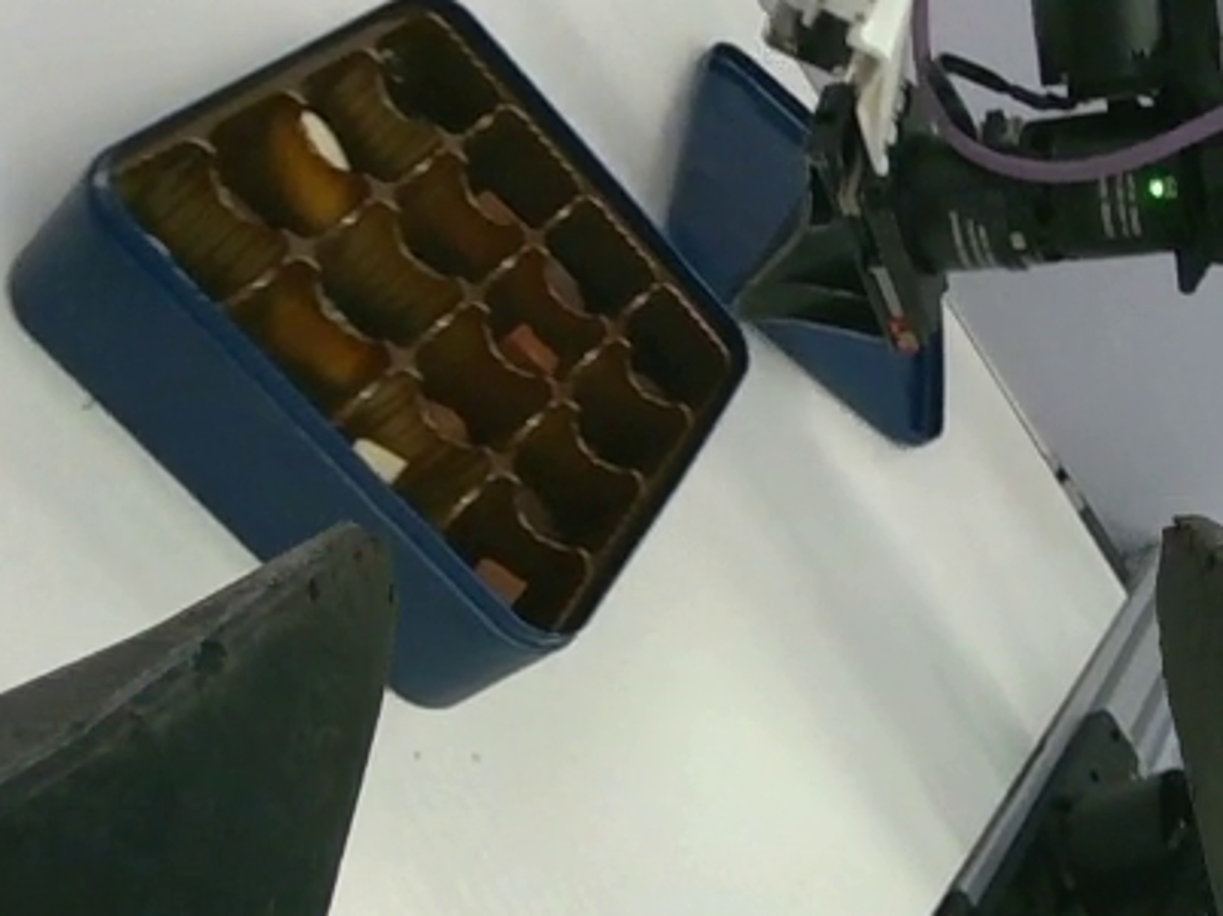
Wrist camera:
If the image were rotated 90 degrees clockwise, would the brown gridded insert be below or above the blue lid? above
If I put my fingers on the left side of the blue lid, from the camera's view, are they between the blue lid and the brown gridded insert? yes
